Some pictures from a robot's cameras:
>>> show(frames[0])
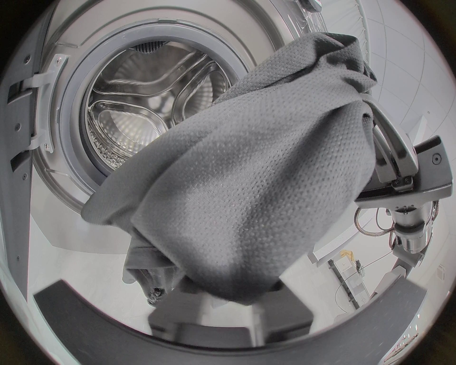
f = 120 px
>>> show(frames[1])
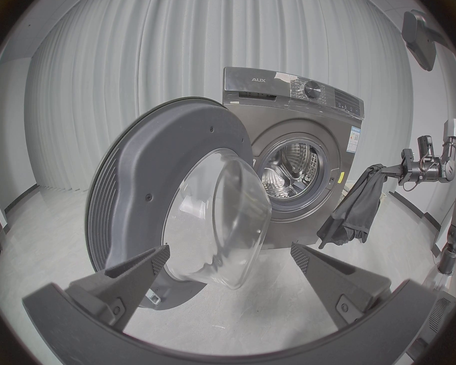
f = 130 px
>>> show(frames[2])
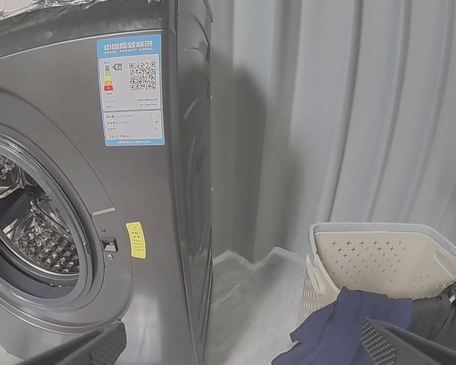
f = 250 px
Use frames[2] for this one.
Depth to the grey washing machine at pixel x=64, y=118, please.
About 25.1 centimeters
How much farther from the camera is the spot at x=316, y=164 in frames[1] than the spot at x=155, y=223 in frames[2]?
22.5 centimeters
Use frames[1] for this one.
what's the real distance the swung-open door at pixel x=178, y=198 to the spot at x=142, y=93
About 101.1 centimeters
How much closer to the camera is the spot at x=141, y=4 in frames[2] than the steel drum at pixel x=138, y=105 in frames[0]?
9.3 centimeters
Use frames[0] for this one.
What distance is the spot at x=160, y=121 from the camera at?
About 37.6 centimeters
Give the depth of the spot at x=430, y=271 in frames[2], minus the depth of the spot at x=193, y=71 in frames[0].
23.7 centimeters
